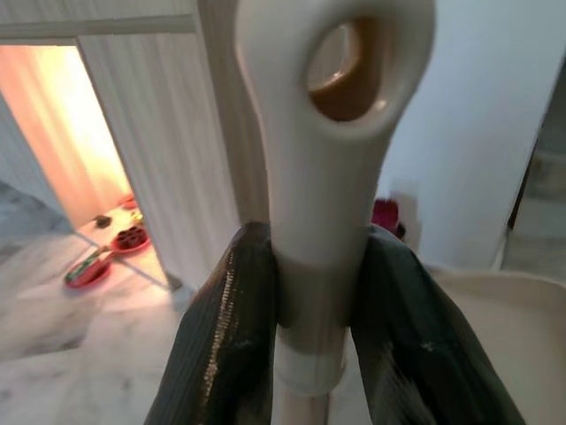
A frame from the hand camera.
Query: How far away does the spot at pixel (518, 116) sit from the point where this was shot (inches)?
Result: 30.6 inches
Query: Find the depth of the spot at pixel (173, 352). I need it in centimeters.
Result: 6.4 centimeters
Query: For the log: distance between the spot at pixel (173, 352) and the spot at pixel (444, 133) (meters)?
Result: 0.901 meters
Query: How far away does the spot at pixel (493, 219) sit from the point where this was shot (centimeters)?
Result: 88.1 centimeters
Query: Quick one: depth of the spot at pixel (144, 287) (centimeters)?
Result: 121.6 centimeters
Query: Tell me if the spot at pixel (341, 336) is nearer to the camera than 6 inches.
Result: yep
